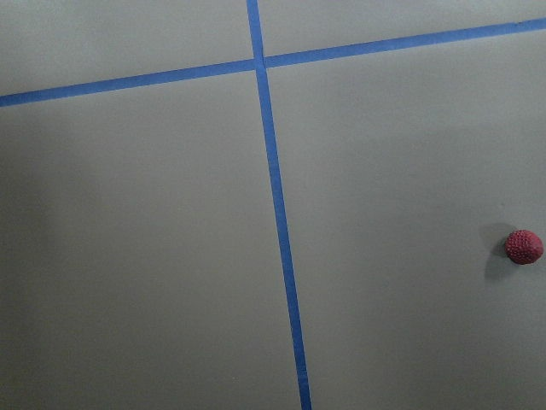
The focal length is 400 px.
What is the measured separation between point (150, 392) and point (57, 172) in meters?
0.229

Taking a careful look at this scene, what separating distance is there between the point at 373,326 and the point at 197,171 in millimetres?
223

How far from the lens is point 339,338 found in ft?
1.253

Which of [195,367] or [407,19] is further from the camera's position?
[195,367]

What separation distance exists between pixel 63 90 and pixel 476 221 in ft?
1.321

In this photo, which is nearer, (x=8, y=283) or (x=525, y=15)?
(x=525, y=15)

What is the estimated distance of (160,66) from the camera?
363mm

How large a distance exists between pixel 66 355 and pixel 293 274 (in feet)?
0.771

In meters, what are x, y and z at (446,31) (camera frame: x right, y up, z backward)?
(0.157, 0.159, -0.358)

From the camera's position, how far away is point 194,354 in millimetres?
385

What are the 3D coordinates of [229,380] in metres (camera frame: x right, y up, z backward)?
(-0.043, -0.168, -0.386)

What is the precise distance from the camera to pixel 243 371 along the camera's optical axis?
1.265 feet

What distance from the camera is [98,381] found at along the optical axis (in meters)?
0.388

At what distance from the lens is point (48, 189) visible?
14.69 inches

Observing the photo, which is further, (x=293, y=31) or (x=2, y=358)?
(x=2, y=358)

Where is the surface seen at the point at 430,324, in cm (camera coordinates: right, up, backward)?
(15.0, -11.2, -38.0)

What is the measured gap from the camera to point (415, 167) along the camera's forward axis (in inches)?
14.50

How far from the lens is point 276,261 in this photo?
37.7 cm

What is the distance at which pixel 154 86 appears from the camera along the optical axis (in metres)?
0.365

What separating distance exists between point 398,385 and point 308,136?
0.839ft

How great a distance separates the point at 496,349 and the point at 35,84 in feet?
1.645
